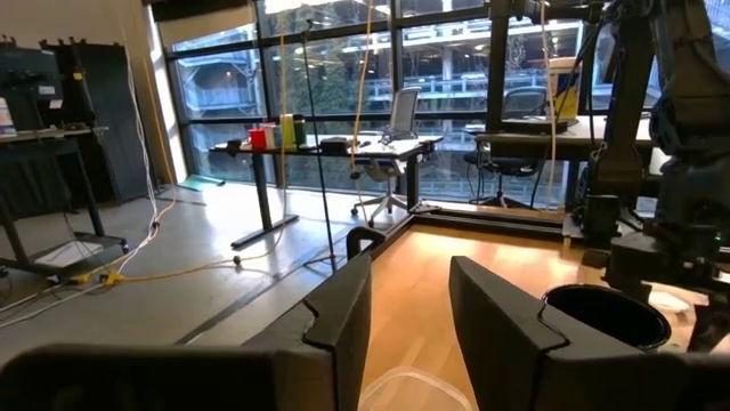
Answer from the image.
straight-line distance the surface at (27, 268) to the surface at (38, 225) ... 4 feet
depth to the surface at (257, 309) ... 7 feet
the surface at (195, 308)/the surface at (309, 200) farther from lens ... The surface at (309, 200)
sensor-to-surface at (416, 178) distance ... 8 feet
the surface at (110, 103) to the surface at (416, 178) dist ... 10 feet
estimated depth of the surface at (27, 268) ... 8 feet
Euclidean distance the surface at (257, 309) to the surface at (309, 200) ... 6 feet
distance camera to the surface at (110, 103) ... 12 feet
